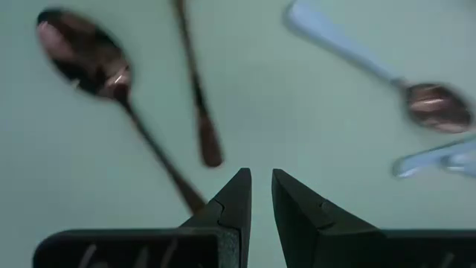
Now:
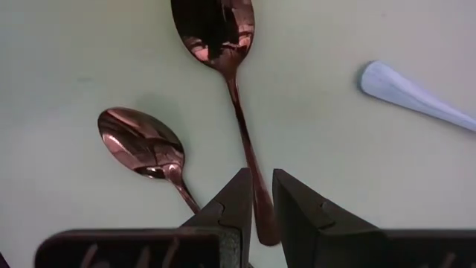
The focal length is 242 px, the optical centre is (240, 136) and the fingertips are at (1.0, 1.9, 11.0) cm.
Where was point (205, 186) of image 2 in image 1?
[153, 110]
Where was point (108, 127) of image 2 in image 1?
[51, 30]
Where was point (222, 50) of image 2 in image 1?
out of view
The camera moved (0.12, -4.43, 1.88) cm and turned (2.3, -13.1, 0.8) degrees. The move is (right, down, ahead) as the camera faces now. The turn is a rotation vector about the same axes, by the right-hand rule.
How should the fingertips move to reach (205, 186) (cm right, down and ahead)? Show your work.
Match in image 1: (153, 110)
Lens distortion: small
With the camera's turn undone = (153, 110) rotated by (-2.3, 13.1, -0.8) degrees = (212, 122)
Disparity in y = 122 - 186 = -64 px
Pixels from centre = 122 - 136 = -14 px
Depth = (focal length · move down - pixels from centre · move ahead) / disparity = (242 · (-4.43) - (-14) · 1.88) / (-64) = (-1072.06 - (-26.32)) / (-64) = -1045.74 / (-64) = 16.3 cm
Right of the camera = (x - centre x) · depth / focal length = (205 - 240) · 16.3 / 242 = -2.4 cm
Down from the camera = (y - centre y) · depth / focal length = (186 - 136) · 16.3 / 242 = 3.4 cm
Offset = (right, down, depth) - fingertips = (-2.4, 3.4, 16.3) - (1.0, 1.9, 11.0) = (-3.4, 1.5, 5.3) cm
Between the fingers? no
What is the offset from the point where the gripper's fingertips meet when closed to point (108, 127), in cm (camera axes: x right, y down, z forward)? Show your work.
Match in image 1: (51, 30)
Lens distortion: small
With the camera's turn undone = (51, 30) rotated by (-2.3, 13.1, -0.8) degrees = (129, 56)
Disparity in y = 56 - 127 = -71 px
Pixels from centre = 56 - 136 = -80 px
Depth = (focal length · move down - pixels from centre · move ahead) / disparity = (242 · (-4.43) - (-80) · 1.88) / (-71) = (-1072.06 - (-150.4)) / (-71) = -921.66 / (-71) = 13.0 cm
Right of the camera = (x - centre x) · depth / focal length = (108 - 240) · 13.0 / 242 = -7.1 cm
Down from the camera = (y - centre y) · depth / focal length = (127 - 136) · 13.0 / 242 = -0.5 cm
Offset = (right, down, depth) - fingertips = (-7.1, -0.5, 13.0) - (1.0, 1.9, 11.0) = (-8.1, -2.4, 2.0) cm
Between the fingers? no
